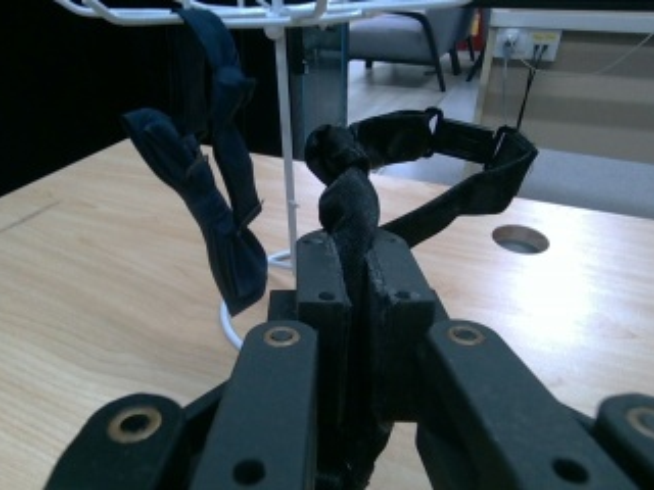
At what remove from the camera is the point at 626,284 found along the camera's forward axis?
36.1 cm

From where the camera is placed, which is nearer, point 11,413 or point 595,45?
point 11,413

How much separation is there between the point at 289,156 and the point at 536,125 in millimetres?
1351

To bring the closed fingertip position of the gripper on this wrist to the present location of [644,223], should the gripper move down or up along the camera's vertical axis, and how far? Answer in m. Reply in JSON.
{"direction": "up", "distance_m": 0.027}

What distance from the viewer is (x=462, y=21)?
3383 mm

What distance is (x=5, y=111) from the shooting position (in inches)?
41.43

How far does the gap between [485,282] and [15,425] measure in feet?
1.117

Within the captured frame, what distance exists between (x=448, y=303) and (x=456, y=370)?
0.955 ft

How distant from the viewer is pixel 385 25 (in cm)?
300.9

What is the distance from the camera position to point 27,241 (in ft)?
1.376

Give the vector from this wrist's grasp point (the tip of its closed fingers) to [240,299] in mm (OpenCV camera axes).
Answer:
(-52, 23, 125)

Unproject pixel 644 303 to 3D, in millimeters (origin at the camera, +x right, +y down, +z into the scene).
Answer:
(241, 44, 343)

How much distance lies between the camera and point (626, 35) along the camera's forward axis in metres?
1.196

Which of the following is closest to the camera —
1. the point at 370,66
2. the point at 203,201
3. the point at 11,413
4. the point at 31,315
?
the point at 203,201

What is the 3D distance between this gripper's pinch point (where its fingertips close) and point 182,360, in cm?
22.3

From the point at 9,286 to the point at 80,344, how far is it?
11.3 cm

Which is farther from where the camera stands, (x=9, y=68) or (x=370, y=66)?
(x=370, y=66)

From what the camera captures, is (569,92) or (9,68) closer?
(9,68)

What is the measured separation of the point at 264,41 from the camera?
53.30 inches

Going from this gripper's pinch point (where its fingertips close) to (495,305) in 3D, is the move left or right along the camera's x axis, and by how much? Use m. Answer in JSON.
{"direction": "right", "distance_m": 0.123}

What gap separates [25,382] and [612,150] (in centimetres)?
158.4

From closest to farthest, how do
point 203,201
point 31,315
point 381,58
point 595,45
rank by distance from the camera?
point 203,201 → point 31,315 → point 595,45 → point 381,58

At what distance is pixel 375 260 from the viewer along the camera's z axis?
91 millimetres

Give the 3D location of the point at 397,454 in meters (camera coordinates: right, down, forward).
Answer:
(0.038, 0.114, 0.243)

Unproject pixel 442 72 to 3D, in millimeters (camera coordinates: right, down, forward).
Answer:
(899, -1349, 3491)

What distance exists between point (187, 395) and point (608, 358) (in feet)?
0.902

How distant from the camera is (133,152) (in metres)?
0.605
